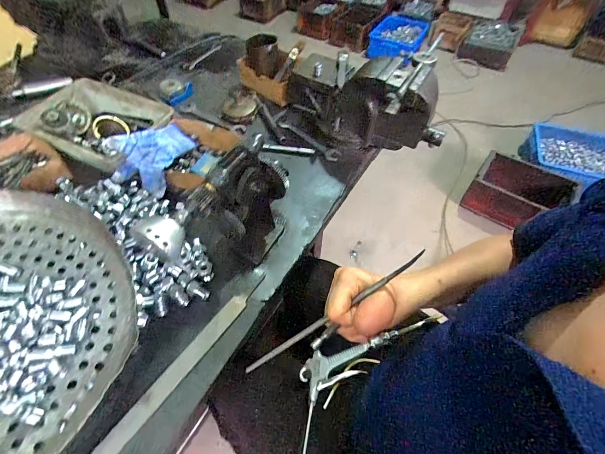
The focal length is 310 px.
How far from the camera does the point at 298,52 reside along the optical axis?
2.497ft

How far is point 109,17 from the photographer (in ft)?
2.581

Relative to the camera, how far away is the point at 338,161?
63.8cm

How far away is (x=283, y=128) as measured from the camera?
688 mm

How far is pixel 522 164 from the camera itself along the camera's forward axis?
1334mm

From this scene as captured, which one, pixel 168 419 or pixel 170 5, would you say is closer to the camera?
pixel 168 419

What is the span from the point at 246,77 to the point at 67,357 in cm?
67.2

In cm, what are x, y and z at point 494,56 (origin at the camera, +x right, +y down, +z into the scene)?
(129.6, -115.0, 207.0)

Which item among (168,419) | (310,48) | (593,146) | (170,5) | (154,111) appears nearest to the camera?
(168,419)

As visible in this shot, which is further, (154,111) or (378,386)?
(154,111)

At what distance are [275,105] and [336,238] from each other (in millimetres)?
615

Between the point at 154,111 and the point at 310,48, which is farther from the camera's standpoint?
the point at 310,48

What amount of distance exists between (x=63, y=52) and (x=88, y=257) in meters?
0.798

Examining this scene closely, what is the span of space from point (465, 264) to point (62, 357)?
0.476m

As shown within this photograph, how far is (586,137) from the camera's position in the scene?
5.006 feet

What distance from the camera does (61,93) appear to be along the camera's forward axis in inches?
25.02

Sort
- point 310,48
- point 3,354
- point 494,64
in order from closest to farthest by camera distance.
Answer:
point 3,354 → point 310,48 → point 494,64

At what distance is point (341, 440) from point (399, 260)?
860 millimetres

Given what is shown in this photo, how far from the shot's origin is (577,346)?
168mm

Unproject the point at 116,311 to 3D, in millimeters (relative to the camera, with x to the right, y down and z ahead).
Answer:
(-234, 106, 385)

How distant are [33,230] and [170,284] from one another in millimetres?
206

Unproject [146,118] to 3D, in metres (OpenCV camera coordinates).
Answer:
(-0.326, -0.226, 0.641)

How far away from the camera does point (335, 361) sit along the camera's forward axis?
517mm
